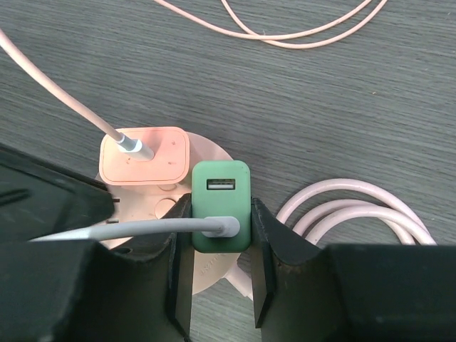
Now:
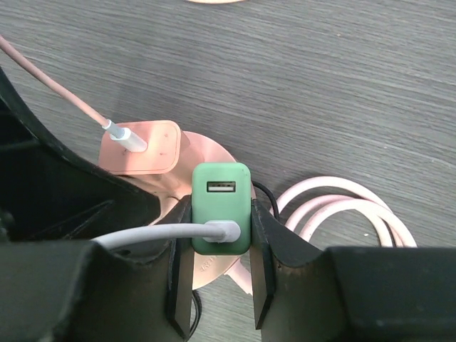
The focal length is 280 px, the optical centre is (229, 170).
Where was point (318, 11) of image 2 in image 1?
[350, 67]
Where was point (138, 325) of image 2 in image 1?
on the gripper
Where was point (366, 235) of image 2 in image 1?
hidden
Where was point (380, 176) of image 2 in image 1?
hidden
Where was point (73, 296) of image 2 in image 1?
on the gripper
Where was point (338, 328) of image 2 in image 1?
on the gripper
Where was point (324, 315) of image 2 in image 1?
on the gripper
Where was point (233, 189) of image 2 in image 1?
moved
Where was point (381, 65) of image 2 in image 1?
[424, 126]
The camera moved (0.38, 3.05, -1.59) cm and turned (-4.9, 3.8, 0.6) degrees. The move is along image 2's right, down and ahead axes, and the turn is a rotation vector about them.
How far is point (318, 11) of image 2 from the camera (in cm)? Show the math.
Match in image 1: (350, 67)
Lens distortion: small
Without the rotation = (350, 67) rotated by (4.9, -3.8, -0.6) degrees = (331, 41)
Shift in y = 41 − 11 = 30 px
Pixels from centre = 41 − 170 = -129 px
Depth = (focal length × move down − pixels from centre × move ahead) / shift = (280 × 3.05 − (-129) × (-1.59)) / 30 = (854 − 205.11) / 30 = 648.89 / 30 = 21.6 cm
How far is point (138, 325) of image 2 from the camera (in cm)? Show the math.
Match in image 1: it moves with the camera, so can't triangulate
Estimated depth ≈ 5.9 cm
